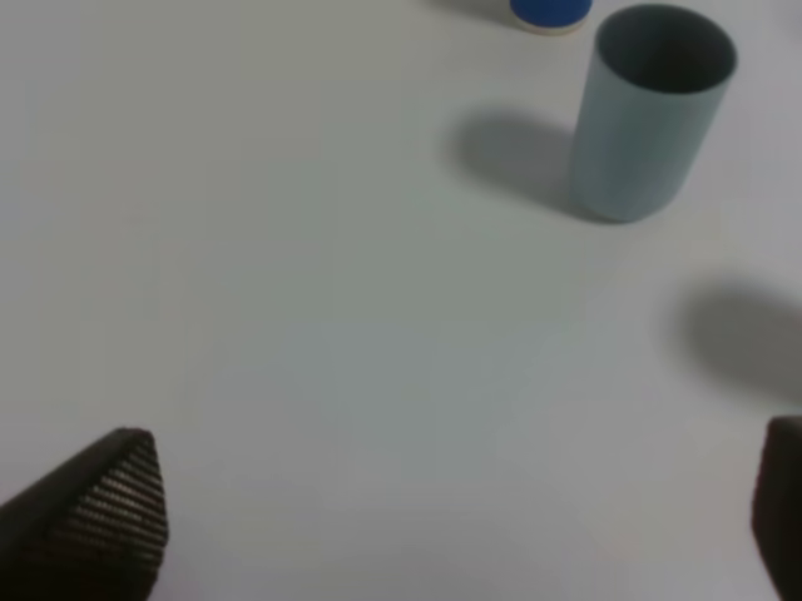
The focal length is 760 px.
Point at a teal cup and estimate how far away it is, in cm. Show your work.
Position in the image: (652, 112)
Edge pixels: (585, 86), (703, 140)
Size in pixels = √((703 − 585)² + (140 − 86)²) = 130 px
True size ≈ 6.7 cm
Distance from the camera = focal length × true size / size in pixels = 760 × 6.7 / 130 = 39.2 cm
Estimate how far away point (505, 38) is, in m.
0.527
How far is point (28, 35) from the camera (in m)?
0.525
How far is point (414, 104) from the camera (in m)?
0.491
